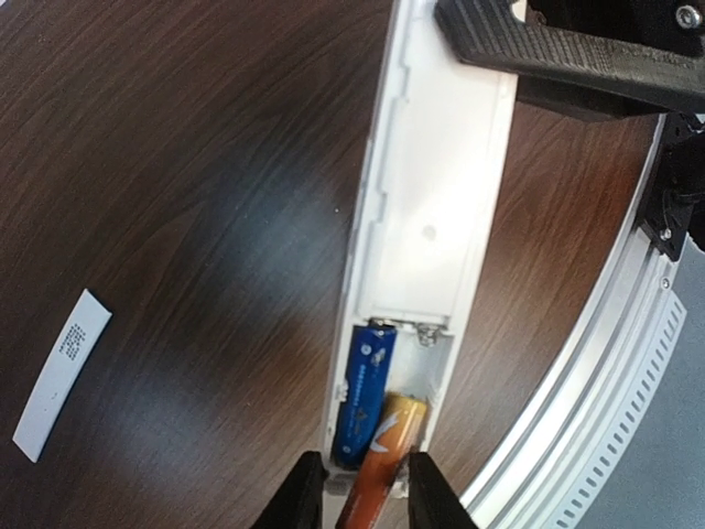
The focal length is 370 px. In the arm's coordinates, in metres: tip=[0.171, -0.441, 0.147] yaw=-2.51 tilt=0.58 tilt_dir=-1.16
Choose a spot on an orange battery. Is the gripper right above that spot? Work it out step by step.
Orange battery: at (402, 416)
Going straight down, the gripper lands at: (366, 468)
Offset right in the image ≈ 0.008 m
Offset up in the image ≈ 0.016 m
Image right, in the arm's axes = (cos(yaw), sin(yaw)) = (cos(-2.51), sin(-2.51)) = (-0.807, -0.590)
Image up, in the arm's axes = (-sin(yaw), cos(yaw)) = (0.590, -0.807)
Move = offset right · image right + offset up · image up = 0.008 · (-0.807, -0.590) + 0.016 · (0.590, -0.807) = (0.003, -0.018) m
Target = tip + move = (0.171, -0.441) + (0.003, -0.018) = (0.174, -0.459) m
Distance to move = √(0.003² + (-0.018)²) = 0.018 m
Lined up (within 0.02 m)? 0.018 < 0.02, so yes
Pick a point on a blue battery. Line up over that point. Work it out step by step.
Blue battery: at (372, 341)
Going straight down, the gripper lands at: (366, 468)
Offset right in the image ≈ -0.001 m
Offset up in the image ≈ 0.036 m
Image right, in the arm's axes = (cos(yaw), sin(yaw)) = (cos(-2.51), sin(-2.51)) = (-0.807, -0.590)
Image up, in the arm's axes = (-sin(yaw), cos(yaw)) = (0.590, -0.807)
Move = offset right · image right + offset up · image up = -0.001 · (-0.807, -0.590) + 0.036 · (0.590, -0.807) = (0.022, -0.028) m
Target = tip + move = (0.171, -0.441) + (0.022, -0.028) = (0.193, -0.469) m
Distance to move = √(0.022² + (-0.028)²) = 0.036 m
Already lined up (within 0.02 m)? 0.036 ≥ 0.02, so no
